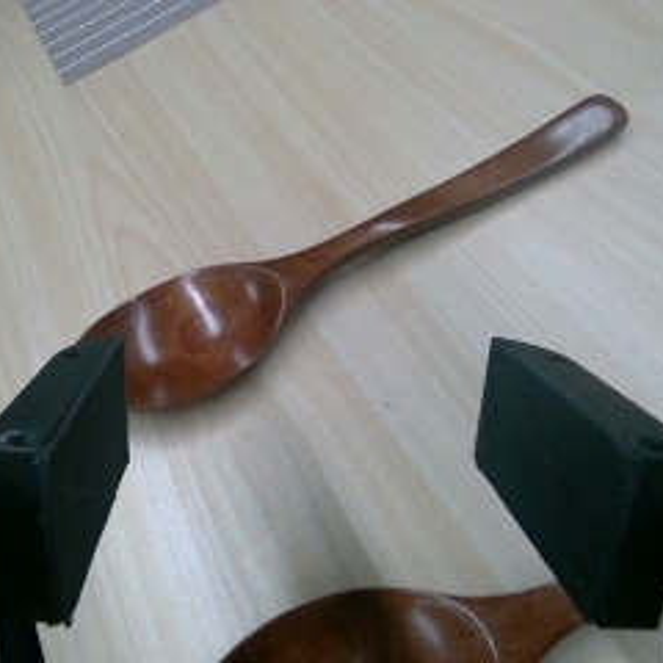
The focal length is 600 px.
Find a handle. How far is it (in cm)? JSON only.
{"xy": [592, 120], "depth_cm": 18.2}
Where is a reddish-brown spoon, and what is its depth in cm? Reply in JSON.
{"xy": [366, 625], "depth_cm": 12.8}
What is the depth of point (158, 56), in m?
0.268
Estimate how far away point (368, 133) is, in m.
0.211
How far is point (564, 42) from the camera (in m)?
0.209
